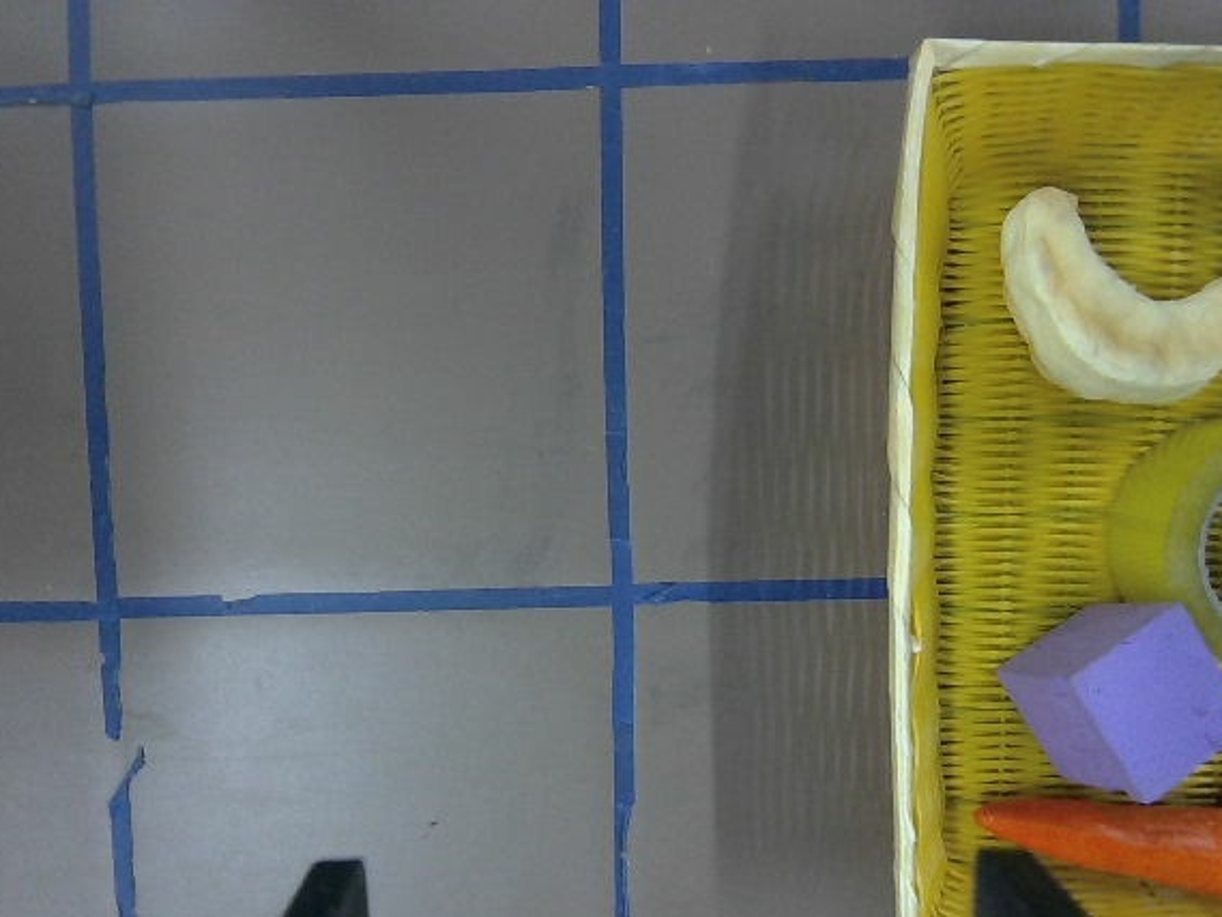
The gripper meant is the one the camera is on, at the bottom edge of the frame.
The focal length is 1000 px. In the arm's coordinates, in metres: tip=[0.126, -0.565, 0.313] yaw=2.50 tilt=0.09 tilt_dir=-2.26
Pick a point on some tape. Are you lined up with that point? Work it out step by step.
Tape: pixel (1171, 495)
Spot straight below the gripper: (621, 630)
Error right in the picture ≈ 0.227 m
Error up in the picture ≈ 0.059 m
Picture right, in the arm's axes = (cos(yaw), sin(yaw)) = (cos(2.50), sin(2.50)) = (-0.801, 0.598)
Picture up, in the arm's axes = (-sin(yaw), cos(yaw)) = (-0.598, -0.801)
Move = error right × picture right + error up × picture up = 0.227 × (-0.801, 0.598) + 0.059 × (-0.598, -0.801) = (-0.217, 0.088) m
Target = tip + move = (0.126, -0.565) + (-0.217, 0.088) = (-0.091, -0.477) m
Length of the move = √((-0.217)² + 0.088²) = 0.234 m
Lined up (within 0.02 m)? 0.234 ≥ 0.02, so no
